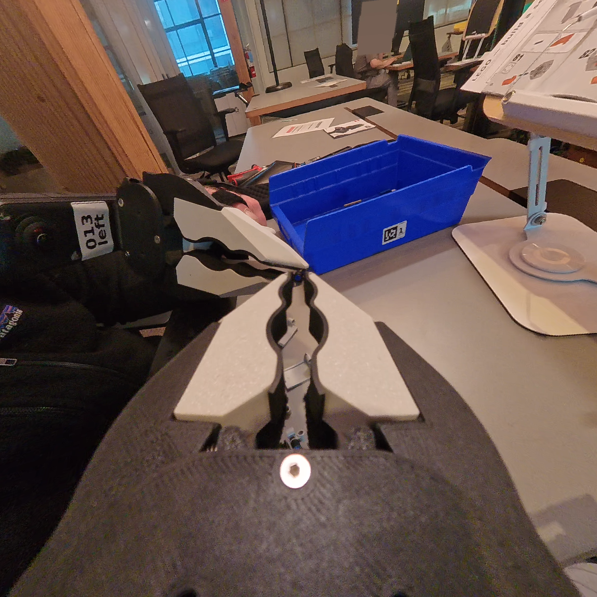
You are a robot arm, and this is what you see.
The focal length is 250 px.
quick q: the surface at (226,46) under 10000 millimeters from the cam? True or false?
true
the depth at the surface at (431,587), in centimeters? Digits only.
3.7
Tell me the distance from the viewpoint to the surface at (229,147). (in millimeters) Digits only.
2338
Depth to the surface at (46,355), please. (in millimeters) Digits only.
243
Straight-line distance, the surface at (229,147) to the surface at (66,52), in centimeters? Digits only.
216.6
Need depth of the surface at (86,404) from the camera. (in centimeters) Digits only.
24.1
